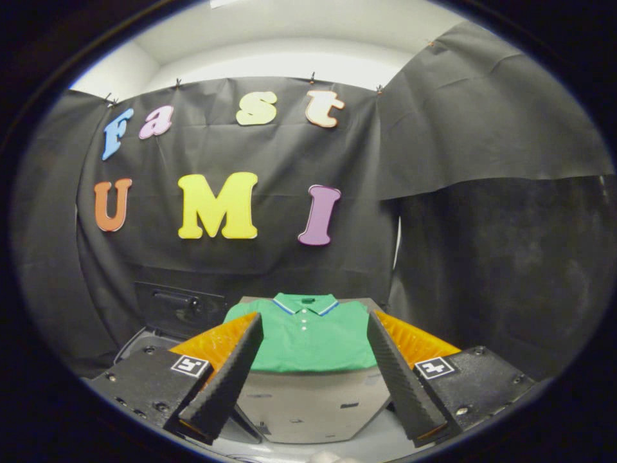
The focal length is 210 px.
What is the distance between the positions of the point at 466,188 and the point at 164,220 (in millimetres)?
1168

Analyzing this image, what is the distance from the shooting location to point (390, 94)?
69.9 cm

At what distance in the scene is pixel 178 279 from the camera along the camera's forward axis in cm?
80.2

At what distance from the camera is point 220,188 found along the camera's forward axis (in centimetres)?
81.4

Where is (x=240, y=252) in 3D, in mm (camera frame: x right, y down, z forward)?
(-294, 101, 852)

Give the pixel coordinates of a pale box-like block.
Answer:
[308, 405]

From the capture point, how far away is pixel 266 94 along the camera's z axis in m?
0.815

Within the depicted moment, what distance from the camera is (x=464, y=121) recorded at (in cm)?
35.8

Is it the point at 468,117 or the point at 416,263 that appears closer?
the point at 468,117

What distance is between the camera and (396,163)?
0.737 metres

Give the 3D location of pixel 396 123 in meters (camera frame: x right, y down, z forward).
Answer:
(0.360, -0.524, 0.700)

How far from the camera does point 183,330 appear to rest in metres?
0.500

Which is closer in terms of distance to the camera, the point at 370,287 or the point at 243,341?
the point at 243,341

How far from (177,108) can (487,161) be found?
134.9cm

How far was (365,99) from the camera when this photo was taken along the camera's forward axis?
0.876 m

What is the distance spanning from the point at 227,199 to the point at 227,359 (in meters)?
0.830

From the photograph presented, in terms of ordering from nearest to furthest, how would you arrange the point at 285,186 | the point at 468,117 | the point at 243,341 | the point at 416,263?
the point at 243,341
the point at 468,117
the point at 416,263
the point at 285,186

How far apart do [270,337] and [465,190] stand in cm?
65.0
